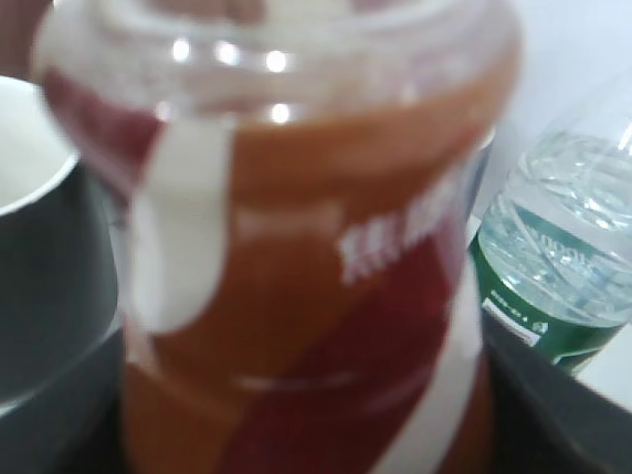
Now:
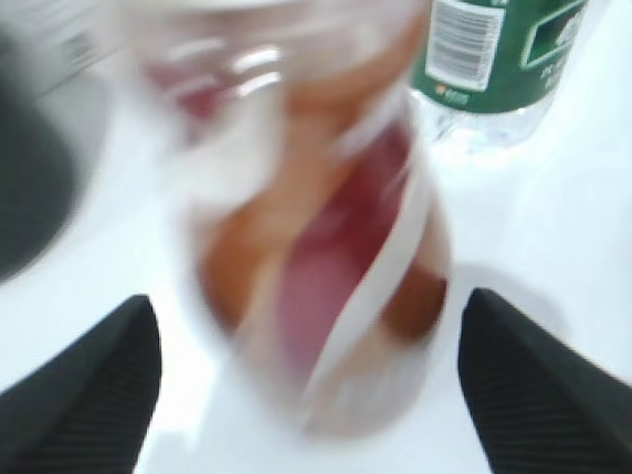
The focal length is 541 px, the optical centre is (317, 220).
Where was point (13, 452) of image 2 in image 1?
on the gripper
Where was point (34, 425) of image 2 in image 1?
on the gripper
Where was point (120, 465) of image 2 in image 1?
on the gripper
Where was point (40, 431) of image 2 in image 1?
on the gripper
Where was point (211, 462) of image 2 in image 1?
out of view
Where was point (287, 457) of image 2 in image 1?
out of view
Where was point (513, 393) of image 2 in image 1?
on the gripper
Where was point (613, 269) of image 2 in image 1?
out of view
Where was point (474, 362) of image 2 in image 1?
on the gripper
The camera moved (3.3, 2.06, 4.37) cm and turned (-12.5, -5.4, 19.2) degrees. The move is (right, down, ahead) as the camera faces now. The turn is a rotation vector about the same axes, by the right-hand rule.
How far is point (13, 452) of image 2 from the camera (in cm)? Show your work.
Match in image 1: it moves with the camera, so can't triangulate
Depth by eye ≈ 6.7 cm
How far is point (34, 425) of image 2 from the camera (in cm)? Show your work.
Match in image 1: it moves with the camera, so can't triangulate
Depth by eye ≈ 7.3 cm
